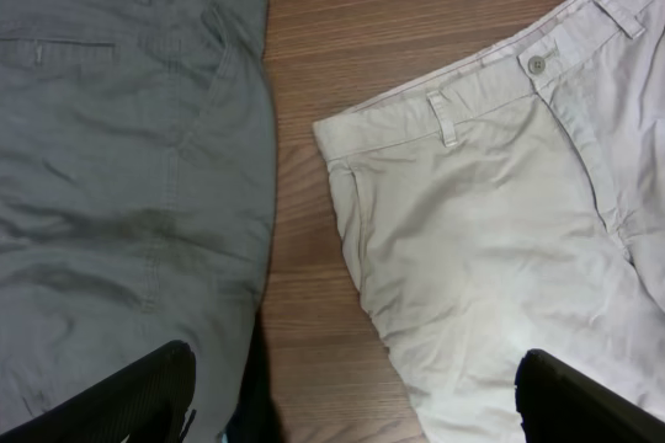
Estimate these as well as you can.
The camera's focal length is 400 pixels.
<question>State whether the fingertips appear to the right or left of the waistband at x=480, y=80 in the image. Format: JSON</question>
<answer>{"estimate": "left"}</answer>
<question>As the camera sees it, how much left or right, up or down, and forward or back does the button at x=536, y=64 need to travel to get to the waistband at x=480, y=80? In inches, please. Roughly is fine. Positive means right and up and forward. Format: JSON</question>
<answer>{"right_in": -2, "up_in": -1, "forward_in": 0}</answer>
